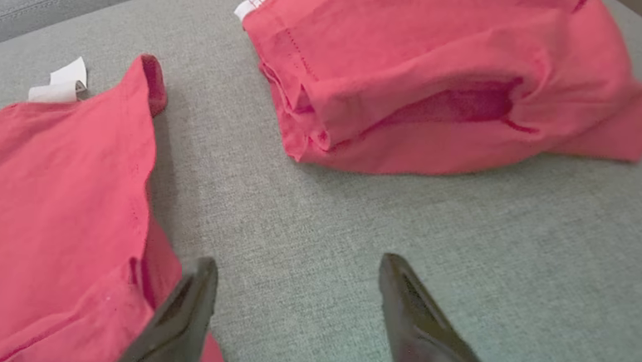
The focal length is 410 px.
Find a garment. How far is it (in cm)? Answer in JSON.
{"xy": [444, 62], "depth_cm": 15.1}
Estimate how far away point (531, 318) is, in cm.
14.9
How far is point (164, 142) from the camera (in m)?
0.213
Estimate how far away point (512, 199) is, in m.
0.175
